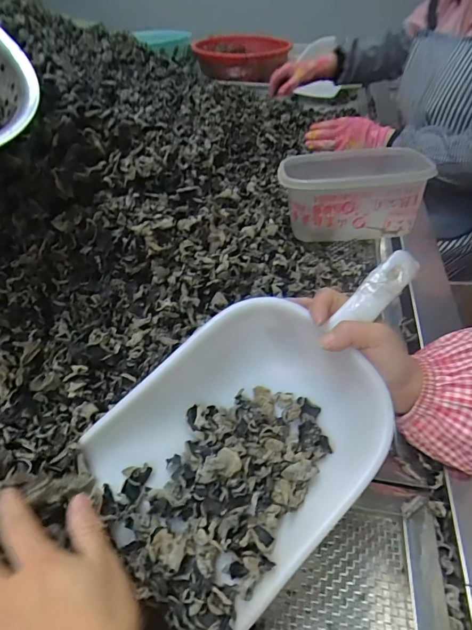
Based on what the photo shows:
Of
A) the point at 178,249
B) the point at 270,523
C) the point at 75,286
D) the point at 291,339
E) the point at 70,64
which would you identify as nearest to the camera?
the point at 270,523

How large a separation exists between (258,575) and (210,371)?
161 millimetres

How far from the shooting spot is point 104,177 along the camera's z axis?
1.341 feet

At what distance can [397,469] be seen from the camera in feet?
1.135

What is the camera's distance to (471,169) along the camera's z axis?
63.2 centimetres

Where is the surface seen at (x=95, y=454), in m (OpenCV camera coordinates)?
(-0.118, 0.117, 0.321)

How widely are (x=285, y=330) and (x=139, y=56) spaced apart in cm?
96.9

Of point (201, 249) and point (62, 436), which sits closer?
point (62, 436)

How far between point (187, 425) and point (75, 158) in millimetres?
298

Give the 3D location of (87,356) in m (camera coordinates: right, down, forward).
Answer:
(-0.138, 0.039, 0.355)

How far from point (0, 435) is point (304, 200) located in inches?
17.38

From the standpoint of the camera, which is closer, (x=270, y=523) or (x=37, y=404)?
(x=270, y=523)

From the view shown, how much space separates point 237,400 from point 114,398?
0.117 metres

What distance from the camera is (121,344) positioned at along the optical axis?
390mm

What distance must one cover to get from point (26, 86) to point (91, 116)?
7.0 cm

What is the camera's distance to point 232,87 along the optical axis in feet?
3.983

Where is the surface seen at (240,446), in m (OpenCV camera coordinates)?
(0.004, 0.116, 0.337)

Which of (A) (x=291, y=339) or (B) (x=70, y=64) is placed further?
(B) (x=70, y=64)

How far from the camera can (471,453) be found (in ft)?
0.980

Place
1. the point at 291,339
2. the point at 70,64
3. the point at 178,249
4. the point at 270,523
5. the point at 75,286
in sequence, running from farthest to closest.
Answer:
the point at 70,64
the point at 178,249
the point at 75,286
the point at 291,339
the point at 270,523

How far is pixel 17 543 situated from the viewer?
9.24 inches

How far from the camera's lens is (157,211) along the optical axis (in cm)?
41.9

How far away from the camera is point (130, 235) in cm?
41.1
